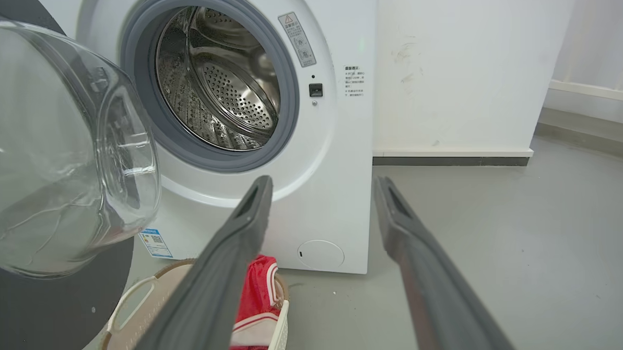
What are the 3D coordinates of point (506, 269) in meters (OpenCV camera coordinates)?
(0.503, 0.246, 0.647)

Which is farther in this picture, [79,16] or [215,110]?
[215,110]

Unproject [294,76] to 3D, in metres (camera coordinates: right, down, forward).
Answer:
(-0.029, -0.166, 0.433)

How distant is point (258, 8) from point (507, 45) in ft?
2.84

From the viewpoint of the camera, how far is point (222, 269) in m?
0.07

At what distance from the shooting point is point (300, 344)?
21.77 inches

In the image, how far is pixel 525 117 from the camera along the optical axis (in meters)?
0.92

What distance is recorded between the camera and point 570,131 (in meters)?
1.11

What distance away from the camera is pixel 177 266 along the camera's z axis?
0.56 metres

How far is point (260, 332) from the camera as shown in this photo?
0.53 meters

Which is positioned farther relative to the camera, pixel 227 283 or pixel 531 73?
pixel 531 73

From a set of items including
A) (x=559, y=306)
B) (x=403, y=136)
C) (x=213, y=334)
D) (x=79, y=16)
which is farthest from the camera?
(x=403, y=136)

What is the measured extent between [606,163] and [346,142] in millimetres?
1262

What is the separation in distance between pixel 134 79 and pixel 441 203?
92.7 centimetres

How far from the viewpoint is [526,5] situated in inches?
29.26

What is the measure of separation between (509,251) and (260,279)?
671 mm

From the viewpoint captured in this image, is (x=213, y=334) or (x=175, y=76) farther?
(x=175, y=76)

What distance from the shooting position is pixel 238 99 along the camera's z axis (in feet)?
2.81

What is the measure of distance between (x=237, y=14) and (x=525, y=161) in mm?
1179

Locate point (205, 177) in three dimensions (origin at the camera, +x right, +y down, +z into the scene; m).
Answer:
(-0.236, 0.005, 0.577)

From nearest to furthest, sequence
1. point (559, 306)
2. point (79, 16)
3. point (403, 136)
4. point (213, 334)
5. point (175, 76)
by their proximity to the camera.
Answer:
point (213, 334)
point (79, 16)
point (559, 306)
point (175, 76)
point (403, 136)

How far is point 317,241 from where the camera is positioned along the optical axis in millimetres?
605

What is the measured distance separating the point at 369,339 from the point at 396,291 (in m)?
0.14
